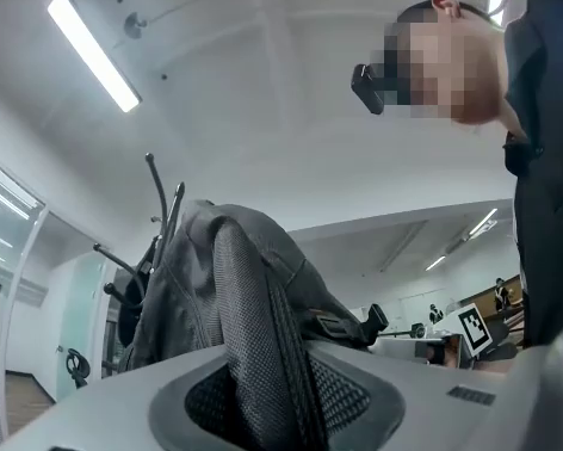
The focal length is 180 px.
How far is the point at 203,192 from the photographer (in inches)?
84.70

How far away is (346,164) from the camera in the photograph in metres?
1.918

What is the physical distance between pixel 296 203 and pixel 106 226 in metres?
2.319

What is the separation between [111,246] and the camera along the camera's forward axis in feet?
5.613

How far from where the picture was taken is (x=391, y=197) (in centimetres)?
151.8

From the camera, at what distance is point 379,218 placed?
4.755 feet

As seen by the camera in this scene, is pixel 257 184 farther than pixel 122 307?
Yes

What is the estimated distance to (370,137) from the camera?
2.147 metres

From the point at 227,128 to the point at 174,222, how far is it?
7.321 ft

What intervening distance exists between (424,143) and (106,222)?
411.9cm

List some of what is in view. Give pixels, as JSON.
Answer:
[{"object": "mesh shoulder strap", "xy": [253, 331]}]

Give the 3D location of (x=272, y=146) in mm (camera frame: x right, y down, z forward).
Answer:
(-116, -1086, 2409)

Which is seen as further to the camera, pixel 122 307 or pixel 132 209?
pixel 132 209

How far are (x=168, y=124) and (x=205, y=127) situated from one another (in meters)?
0.466

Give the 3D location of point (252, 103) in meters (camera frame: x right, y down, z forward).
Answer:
(-0.344, -1.529, 2.062)

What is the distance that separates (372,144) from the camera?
205.5 cm

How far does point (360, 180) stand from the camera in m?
1.725

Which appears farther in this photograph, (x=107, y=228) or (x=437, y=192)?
(x=107, y=228)
